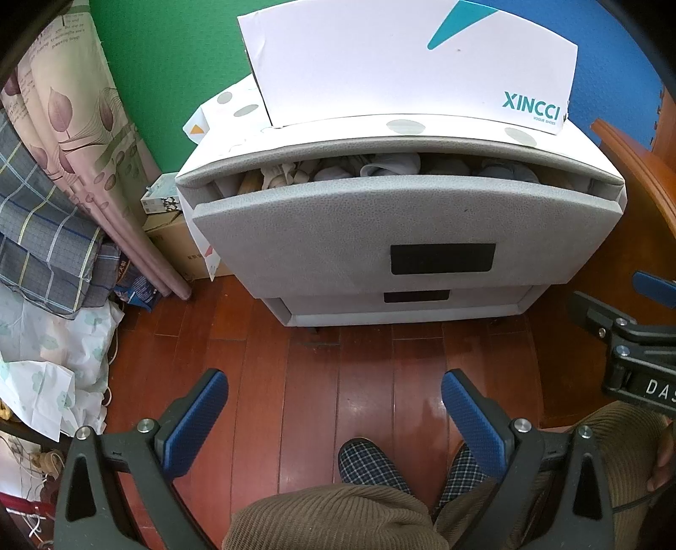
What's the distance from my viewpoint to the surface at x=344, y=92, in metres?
0.180 metres
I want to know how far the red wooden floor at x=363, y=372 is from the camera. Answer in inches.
21.1 inches
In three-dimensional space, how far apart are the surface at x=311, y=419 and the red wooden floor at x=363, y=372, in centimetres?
15.1 centimetres
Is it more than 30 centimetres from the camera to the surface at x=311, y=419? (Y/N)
Y
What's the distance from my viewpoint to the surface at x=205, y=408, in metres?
0.079 metres
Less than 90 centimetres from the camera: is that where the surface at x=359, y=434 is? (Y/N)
Y
